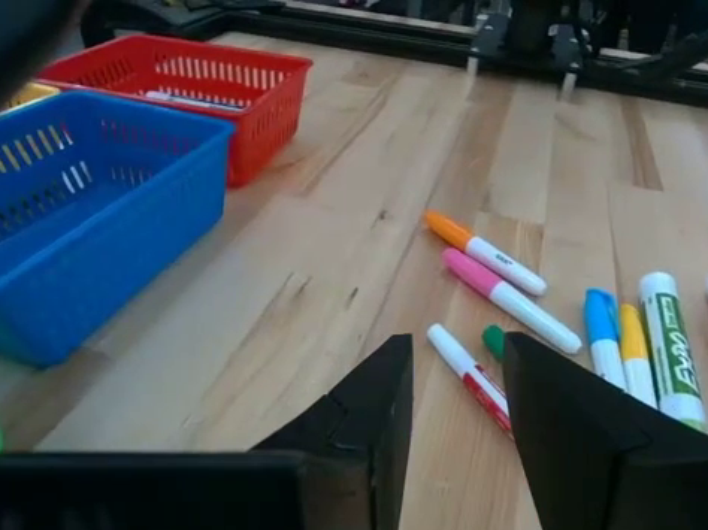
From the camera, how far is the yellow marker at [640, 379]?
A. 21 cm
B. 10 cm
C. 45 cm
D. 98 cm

A.

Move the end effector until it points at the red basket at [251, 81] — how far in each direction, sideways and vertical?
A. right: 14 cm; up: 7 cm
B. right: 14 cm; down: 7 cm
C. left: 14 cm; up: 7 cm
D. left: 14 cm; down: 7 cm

C.

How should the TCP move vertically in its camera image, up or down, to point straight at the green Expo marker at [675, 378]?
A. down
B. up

A.

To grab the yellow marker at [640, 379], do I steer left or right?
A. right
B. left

A.

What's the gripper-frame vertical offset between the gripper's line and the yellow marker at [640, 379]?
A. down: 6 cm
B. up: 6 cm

A.

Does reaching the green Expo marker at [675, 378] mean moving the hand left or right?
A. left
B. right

B.

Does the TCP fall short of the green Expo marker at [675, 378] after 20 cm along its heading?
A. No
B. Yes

A.

